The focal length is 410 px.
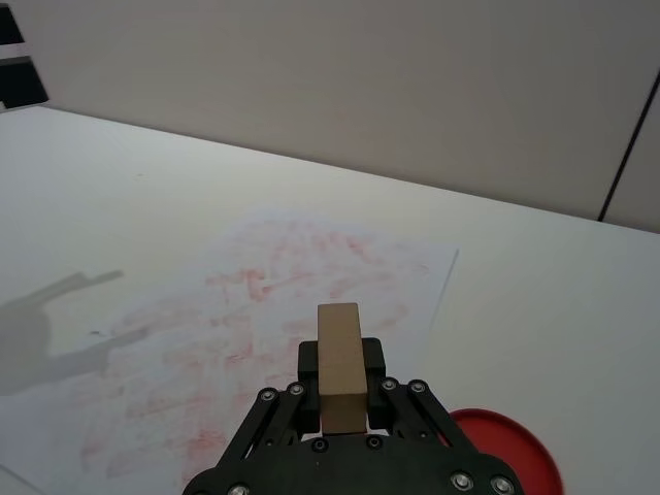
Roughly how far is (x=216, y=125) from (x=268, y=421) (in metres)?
0.526

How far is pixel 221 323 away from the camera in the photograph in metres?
0.292

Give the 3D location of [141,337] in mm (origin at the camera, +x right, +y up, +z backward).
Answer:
(-129, -62, -279)

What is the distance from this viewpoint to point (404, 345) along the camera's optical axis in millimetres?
275

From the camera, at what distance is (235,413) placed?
9.10 inches

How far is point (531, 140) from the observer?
407 mm

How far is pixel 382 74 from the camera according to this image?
44.3cm

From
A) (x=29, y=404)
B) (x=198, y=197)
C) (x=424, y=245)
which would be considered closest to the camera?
(x=29, y=404)

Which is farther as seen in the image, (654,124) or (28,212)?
(28,212)

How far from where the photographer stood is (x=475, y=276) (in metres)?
0.336

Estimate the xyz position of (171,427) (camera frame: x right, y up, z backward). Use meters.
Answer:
(-0.086, -0.099, -0.223)

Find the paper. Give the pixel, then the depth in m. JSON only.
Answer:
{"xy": [258, 309], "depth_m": 0.305}

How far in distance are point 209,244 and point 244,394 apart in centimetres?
17.3

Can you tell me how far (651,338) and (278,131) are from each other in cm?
44.7

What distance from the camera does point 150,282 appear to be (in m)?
0.331

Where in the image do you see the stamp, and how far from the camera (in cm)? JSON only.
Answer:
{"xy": [339, 361], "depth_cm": 15.3}

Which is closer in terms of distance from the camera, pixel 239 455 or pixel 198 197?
pixel 239 455

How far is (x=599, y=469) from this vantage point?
20.5 cm

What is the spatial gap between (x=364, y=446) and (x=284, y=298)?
21.1cm
